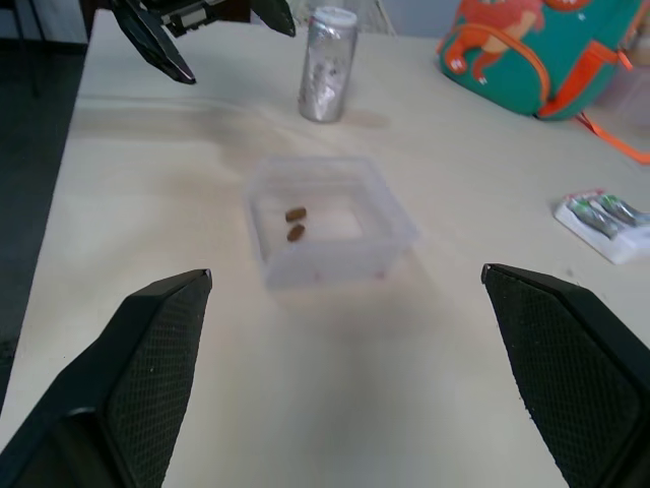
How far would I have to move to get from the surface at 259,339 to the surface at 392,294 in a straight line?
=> 10.0cm
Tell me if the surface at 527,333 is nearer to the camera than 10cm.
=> Yep
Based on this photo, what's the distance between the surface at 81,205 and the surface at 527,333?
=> 30.6cm
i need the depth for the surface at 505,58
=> 57.0cm
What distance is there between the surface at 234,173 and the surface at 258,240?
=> 9.7cm
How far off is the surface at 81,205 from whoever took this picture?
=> 29.3cm
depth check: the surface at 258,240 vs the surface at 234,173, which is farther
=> The surface at 234,173
